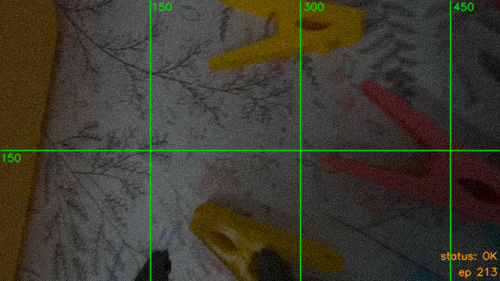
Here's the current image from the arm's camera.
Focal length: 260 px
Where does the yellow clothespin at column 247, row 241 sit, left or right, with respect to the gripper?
right
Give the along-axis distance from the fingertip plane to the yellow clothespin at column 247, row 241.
0.007 m
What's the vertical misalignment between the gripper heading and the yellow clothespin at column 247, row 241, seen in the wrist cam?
up 0.003 m
